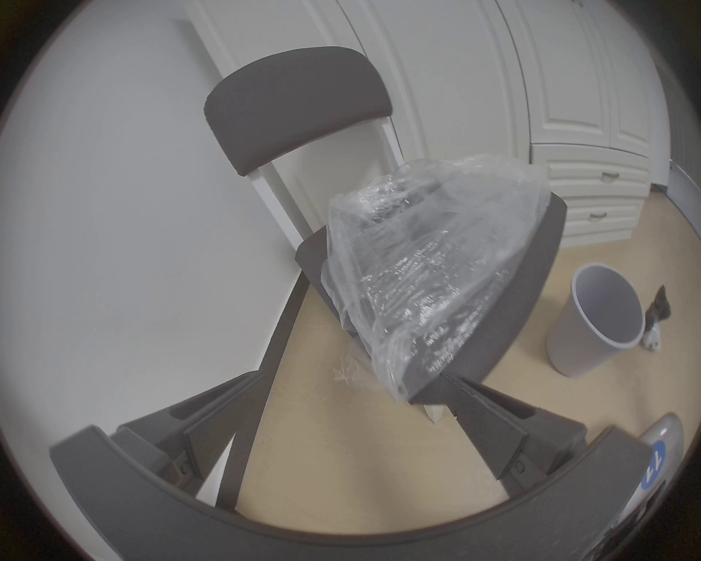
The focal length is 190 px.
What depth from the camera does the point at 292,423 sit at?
1.744ft

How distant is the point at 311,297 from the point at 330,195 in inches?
20.50

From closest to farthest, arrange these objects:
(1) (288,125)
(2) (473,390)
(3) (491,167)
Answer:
(2) (473,390), (3) (491,167), (1) (288,125)

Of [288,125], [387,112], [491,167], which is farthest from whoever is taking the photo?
[387,112]

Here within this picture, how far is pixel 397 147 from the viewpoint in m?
0.418

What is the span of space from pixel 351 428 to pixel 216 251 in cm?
70.7

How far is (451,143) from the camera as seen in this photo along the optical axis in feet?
1.364

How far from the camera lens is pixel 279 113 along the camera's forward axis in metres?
0.257

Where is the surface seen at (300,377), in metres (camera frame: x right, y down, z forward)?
(-0.185, 0.359, 0.648)

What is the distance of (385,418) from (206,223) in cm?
82.4

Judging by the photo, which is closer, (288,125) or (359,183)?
(288,125)

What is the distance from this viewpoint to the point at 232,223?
2.061ft

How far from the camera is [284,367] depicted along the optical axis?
0.705 metres

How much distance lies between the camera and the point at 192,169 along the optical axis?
1.537ft

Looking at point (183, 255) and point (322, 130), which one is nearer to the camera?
point (322, 130)

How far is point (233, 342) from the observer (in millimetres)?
562

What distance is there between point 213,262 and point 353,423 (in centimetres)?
67.2

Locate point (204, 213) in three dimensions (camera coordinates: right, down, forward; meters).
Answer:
(-0.491, -0.229, 0.522)

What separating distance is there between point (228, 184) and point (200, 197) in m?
0.145

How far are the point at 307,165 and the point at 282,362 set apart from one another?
29.40 inches

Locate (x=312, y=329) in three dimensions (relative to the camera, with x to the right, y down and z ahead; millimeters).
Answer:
(-163, 207, 794)

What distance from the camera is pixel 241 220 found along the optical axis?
26.36 inches

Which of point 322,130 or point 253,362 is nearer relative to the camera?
point 322,130
